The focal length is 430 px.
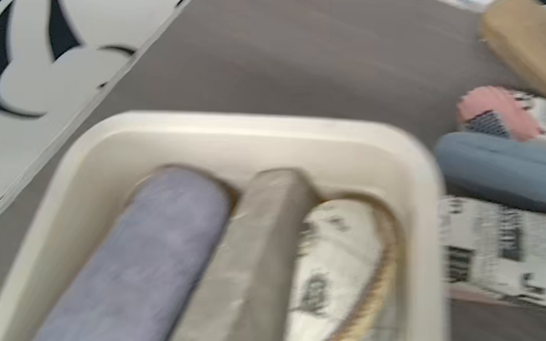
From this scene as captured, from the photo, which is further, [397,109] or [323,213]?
[397,109]

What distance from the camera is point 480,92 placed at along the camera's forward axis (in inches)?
15.45

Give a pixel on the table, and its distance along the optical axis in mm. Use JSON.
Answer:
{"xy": [317, 49], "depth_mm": 505}

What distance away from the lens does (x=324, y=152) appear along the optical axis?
261 millimetres

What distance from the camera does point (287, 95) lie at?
48.7 centimetres

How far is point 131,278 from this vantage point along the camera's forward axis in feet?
0.84

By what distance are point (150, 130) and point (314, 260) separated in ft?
0.43

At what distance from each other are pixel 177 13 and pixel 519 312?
50.8 centimetres

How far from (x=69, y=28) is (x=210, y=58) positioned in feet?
0.55

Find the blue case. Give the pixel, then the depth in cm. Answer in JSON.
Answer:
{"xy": [537, 178], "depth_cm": 32.8}

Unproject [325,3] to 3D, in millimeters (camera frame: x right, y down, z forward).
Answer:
(68, -200, 533)

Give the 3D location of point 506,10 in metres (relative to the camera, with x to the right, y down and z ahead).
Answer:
(0.246, -0.157, 0.423)

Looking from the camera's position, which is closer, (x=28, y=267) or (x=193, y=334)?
(x=193, y=334)

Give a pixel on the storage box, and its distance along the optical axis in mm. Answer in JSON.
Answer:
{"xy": [250, 127], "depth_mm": 271}

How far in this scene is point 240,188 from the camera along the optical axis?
309mm

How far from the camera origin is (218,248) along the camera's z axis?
0.26 metres

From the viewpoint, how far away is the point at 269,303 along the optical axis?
0.775 feet

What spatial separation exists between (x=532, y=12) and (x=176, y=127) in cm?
37.7

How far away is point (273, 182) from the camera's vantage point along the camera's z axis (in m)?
0.28

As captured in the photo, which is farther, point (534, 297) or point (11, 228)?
point (11, 228)
